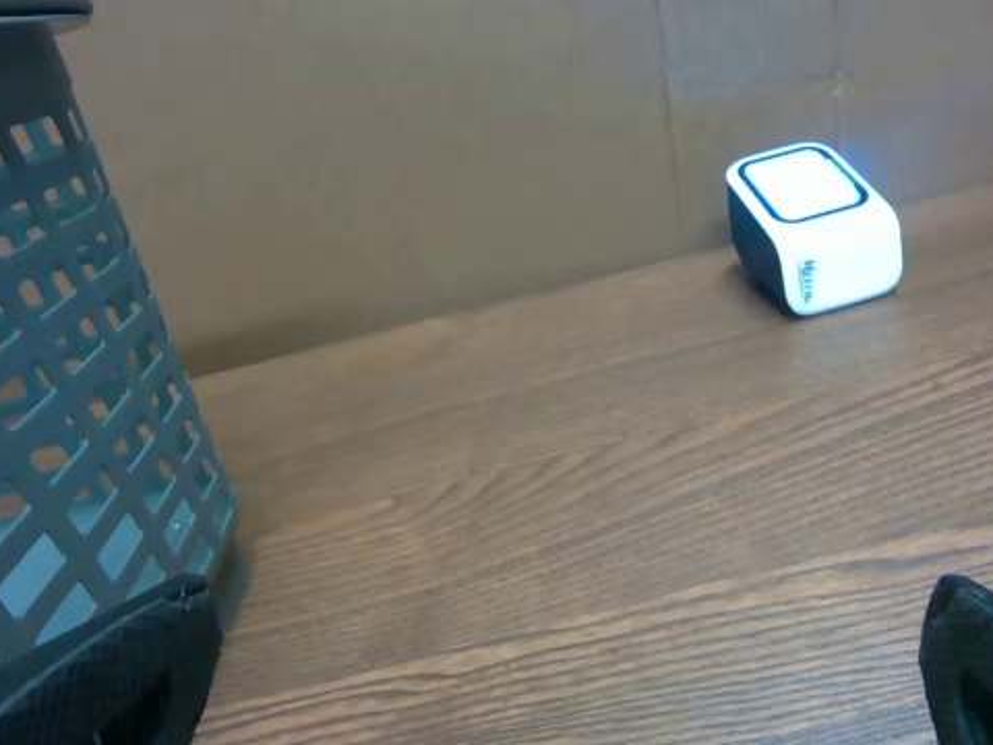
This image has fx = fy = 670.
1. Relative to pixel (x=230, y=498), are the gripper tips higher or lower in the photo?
lower
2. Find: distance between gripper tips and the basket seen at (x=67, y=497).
212 millimeters
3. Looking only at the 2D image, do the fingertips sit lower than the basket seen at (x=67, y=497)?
yes
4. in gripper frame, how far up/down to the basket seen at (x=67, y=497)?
down: 65 millimeters
